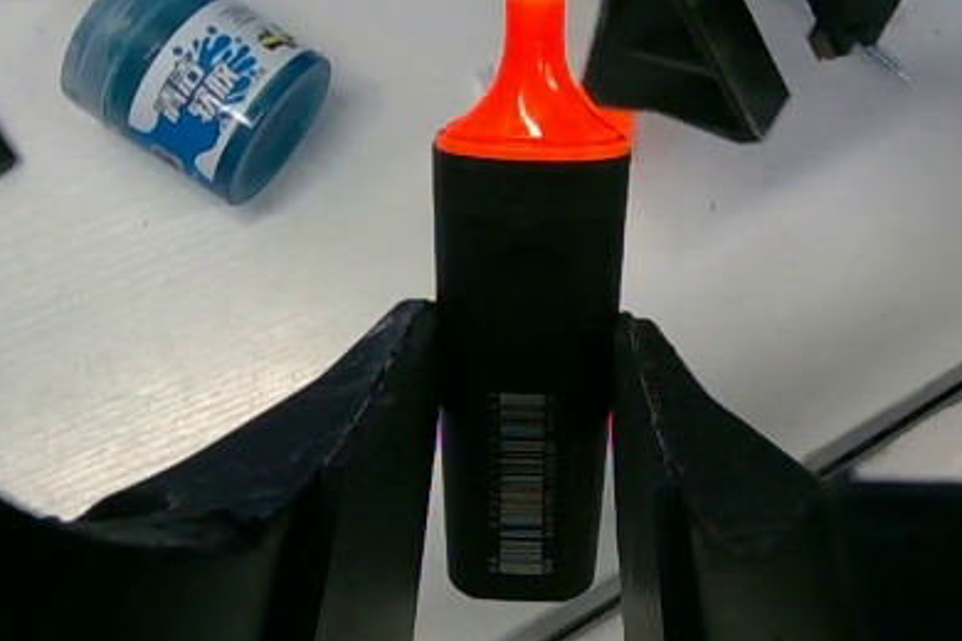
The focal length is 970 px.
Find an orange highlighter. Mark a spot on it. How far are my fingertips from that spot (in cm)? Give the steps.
Where the fingertips would meet: pixel (525, 331), depth ≈ 14.9 cm
Orange highlighter: pixel (534, 163), depth ≈ 12.8 cm
Ahead = object depth − fingertip depth = 12.8 − 14.9 = -2.1 cm
Right of the fingertips ≈ 0.2 cm
Down from the fingertips ≈ -2.4 cm
Straight-line distance = √(ahead² + right² + down²) = √((-2.1)² + 0.2² + (-2.4)²) = 3.2 cm
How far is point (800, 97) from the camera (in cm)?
43.3
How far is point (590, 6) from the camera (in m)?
0.424
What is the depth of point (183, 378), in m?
0.360
